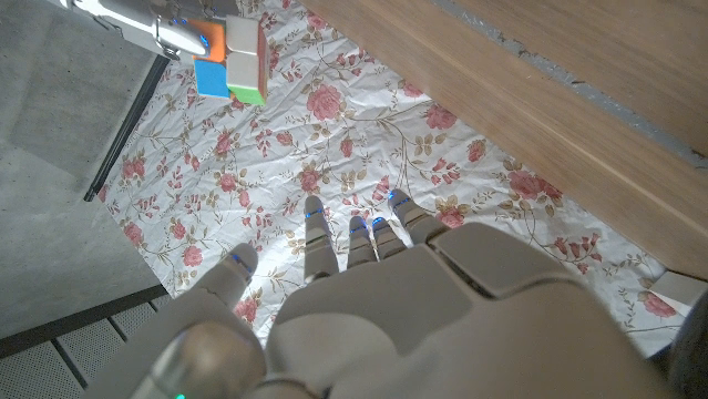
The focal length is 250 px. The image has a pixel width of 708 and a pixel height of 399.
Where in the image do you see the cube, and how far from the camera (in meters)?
(231, 58), 0.192 meters

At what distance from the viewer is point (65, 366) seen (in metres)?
1.046

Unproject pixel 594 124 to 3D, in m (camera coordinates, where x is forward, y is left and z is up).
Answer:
(0.279, -0.263, 0.075)

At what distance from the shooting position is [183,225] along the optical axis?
70.9cm

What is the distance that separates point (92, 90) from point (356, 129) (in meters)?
0.845

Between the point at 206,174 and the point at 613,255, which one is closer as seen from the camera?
the point at 613,255

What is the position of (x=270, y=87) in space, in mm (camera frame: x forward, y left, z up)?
(646, 217, 268)

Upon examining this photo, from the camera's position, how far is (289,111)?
0.626m

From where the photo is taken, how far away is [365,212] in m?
0.559

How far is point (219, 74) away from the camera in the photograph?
0.636 ft

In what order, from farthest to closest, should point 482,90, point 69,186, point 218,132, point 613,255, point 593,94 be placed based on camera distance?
point 69,186 > point 218,132 > point 613,255 > point 482,90 > point 593,94

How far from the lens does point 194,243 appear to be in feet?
2.277

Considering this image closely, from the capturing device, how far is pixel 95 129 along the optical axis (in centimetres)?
81.7

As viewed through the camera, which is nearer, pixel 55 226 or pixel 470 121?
pixel 470 121

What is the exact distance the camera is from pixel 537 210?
18.77 inches

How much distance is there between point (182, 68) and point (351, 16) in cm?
60.7

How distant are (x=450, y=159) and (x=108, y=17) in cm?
50.9

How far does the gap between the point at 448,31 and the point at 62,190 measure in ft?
4.150
